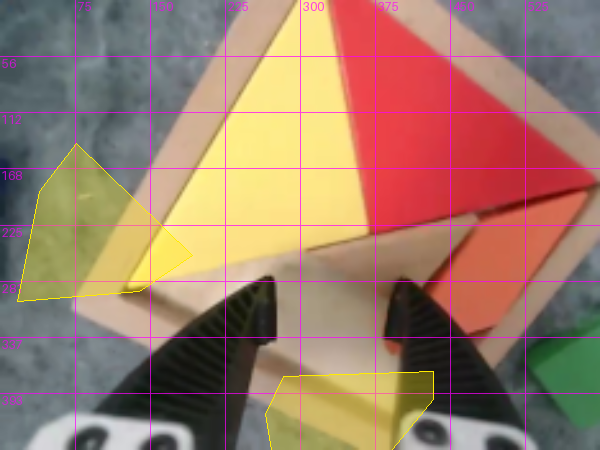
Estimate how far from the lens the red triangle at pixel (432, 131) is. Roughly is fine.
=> 12 centimetres
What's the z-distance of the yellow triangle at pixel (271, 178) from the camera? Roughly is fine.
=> 12 centimetres
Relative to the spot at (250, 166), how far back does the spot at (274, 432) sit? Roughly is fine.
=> 3 centimetres
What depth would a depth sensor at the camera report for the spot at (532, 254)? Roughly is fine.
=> 13 centimetres
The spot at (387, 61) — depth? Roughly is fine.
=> 11 centimetres
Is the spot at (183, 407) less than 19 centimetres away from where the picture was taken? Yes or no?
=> Yes
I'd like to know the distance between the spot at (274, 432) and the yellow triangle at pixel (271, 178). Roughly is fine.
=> 9 centimetres
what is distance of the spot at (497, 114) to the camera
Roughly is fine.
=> 12 centimetres
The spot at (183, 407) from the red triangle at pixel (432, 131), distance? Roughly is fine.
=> 9 centimetres
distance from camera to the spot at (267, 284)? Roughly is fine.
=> 12 centimetres
